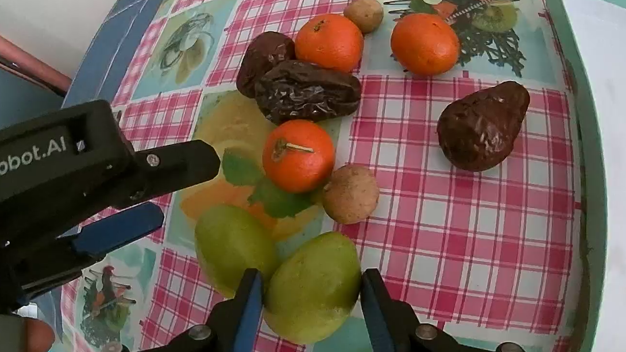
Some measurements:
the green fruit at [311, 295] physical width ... 33 millimetres
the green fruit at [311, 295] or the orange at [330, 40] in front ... the green fruit
